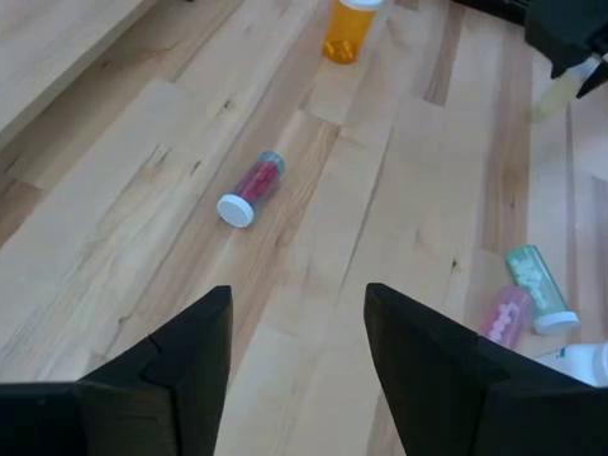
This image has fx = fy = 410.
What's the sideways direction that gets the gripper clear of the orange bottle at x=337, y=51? left
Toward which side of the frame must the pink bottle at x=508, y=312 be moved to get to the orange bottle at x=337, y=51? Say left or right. left
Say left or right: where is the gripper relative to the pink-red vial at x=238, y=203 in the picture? right
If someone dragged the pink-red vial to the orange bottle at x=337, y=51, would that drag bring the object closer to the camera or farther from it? farther
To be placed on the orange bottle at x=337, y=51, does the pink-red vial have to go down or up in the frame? up
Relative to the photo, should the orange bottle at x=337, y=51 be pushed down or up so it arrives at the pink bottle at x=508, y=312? down
